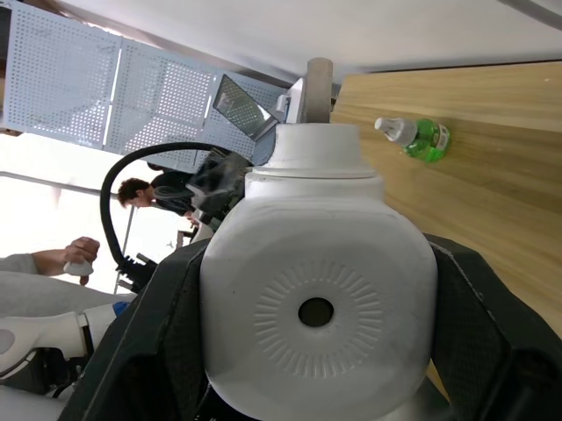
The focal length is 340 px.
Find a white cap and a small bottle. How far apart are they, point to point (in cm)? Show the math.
White cap: pixel (400, 131), depth ≈ 36.1 cm
Small bottle: pixel (424, 138), depth ≈ 36.5 cm
Difference in the image plane ≈ 2.8 cm
Depth difference = 36.5 - 36.1 = 0.4 cm
Distance = √(difference in the image plane² + depth difference²) = √(2.8² + 0.4²) = 2.8 cm
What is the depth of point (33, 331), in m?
0.299
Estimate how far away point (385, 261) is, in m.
0.075
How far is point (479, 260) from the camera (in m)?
0.074
